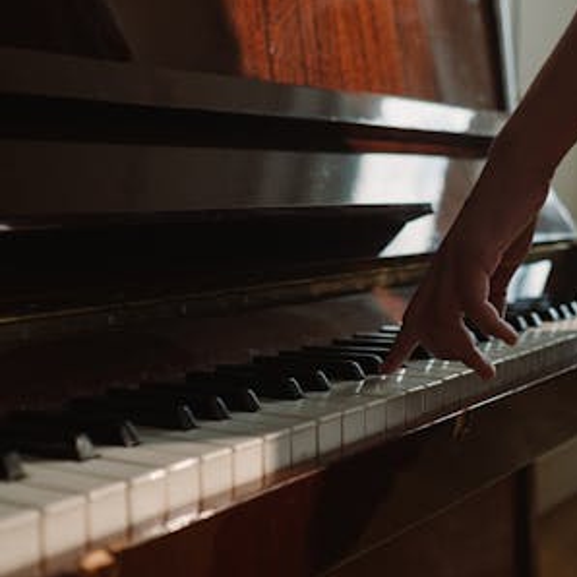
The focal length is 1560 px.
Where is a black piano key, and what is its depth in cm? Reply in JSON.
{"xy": [86, 425], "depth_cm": 82.9}
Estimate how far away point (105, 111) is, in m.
1.033
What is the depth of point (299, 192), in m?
1.146
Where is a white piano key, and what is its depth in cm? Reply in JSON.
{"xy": [136, 483], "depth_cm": 76.5}
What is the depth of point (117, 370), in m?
0.942
